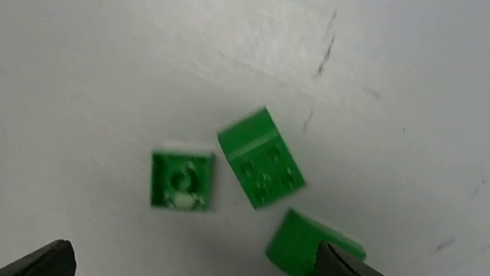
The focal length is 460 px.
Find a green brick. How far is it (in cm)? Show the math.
Position in the image: (181, 175)
Endpoints: (151, 179), (211, 182)
Size in the image = sqrt((211 - 151)^2 + (182 - 179)^2) = 60 px
Actual size: about 3.3 cm
Distance = focal length * actual size / size in the image = 460 * 3.3 / 60 = 25.3 cm
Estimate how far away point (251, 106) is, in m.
0.257
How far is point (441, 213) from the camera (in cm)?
25.8
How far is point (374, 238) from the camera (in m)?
0.266
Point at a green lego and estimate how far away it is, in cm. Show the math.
Position in the image: (255, 150)
Endpoints: (240, 121), (280, 197)
Size in the image = sqrt((280 - 240)^2 + (197 - 121)^2) = 86 px
Actual size: about 4.8 cm
Distance = focal length * actual size / size in the image = 460 * 4.8 / 86 = 25.7 cm
